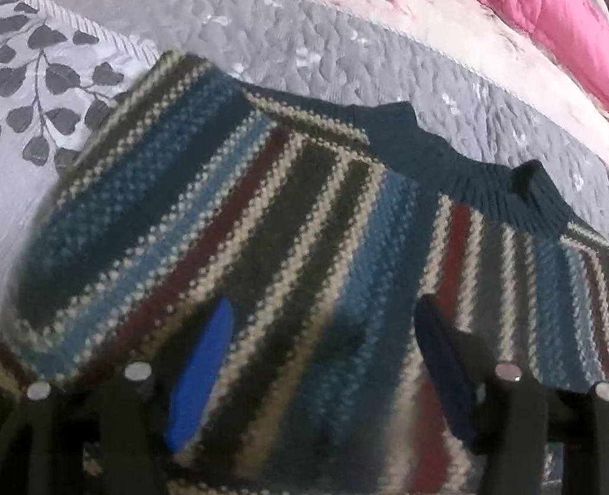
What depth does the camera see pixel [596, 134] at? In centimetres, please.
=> It's roughly 46.3cm from the lens.
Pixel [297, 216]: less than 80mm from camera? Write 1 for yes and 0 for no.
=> 0
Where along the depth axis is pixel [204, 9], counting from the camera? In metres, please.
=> The camera is 0.246m from pixel [204, 9].
